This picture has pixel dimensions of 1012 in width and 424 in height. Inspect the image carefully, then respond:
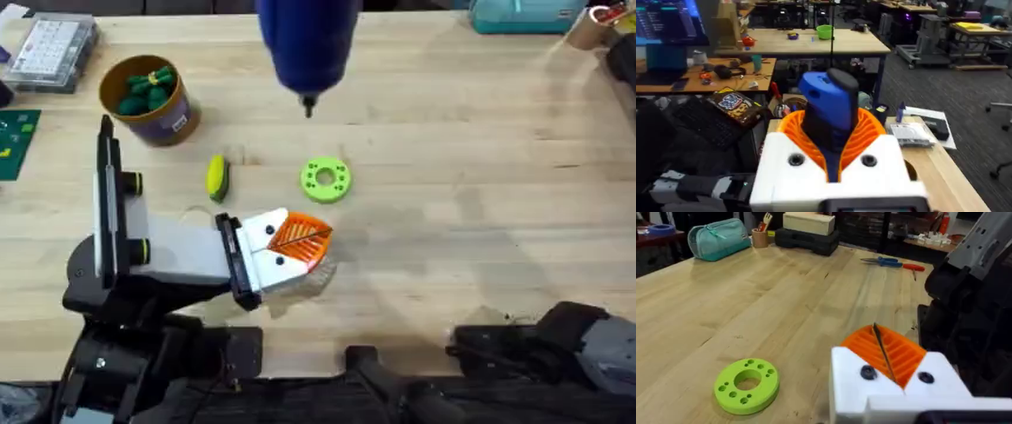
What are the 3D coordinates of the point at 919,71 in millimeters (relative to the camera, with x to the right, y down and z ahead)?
(1732, -591, 3976)

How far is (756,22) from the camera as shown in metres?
5.133

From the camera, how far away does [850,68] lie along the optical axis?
9.523 ft

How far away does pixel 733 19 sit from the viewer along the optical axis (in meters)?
2.208

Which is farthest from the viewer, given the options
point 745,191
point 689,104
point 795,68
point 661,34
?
point 795,68

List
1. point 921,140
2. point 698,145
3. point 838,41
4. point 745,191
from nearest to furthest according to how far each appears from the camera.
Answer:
point 745,191 < point 921,140 < point 698,145 < point 838,41

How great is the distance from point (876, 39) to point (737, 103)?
221.4 centimetres

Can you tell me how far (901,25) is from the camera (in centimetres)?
501.2

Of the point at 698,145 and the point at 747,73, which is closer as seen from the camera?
the point at 747,73

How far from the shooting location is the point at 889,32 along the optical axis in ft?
18.130

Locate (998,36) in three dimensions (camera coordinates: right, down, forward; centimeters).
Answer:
(300.3, -116.1, 373.6)

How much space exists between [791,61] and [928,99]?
2082mm

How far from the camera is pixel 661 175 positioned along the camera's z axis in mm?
529

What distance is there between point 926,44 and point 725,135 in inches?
167.95

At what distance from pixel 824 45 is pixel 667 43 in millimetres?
1480

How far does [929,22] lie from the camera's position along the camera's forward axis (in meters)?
3.986

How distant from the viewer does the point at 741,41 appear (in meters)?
2.228

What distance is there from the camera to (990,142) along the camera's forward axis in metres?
2.323

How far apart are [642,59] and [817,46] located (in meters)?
1.638

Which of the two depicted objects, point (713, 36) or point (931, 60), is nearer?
point (713, 36)

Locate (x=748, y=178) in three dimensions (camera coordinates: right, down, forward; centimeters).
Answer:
(-19.4, 18.8, 53.3)

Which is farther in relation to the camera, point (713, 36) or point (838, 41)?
point (838, 41)

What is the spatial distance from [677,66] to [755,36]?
1126 mm
